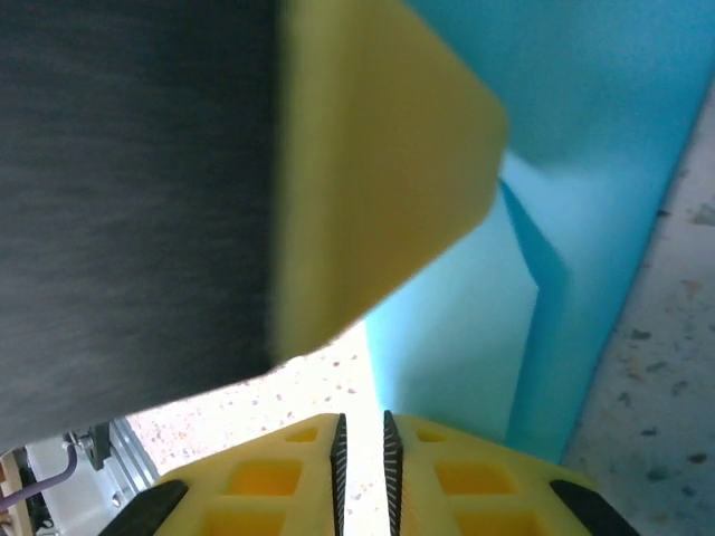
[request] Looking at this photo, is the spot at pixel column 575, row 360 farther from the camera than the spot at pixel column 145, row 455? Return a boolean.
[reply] False
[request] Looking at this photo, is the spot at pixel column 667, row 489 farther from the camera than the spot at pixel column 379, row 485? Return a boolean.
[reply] False
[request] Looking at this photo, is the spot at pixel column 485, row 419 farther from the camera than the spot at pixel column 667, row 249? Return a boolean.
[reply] True
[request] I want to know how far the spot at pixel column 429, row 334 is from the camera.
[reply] About 9.7 centimetres
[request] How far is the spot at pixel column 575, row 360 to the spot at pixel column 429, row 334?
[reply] About 3.1 centimetres
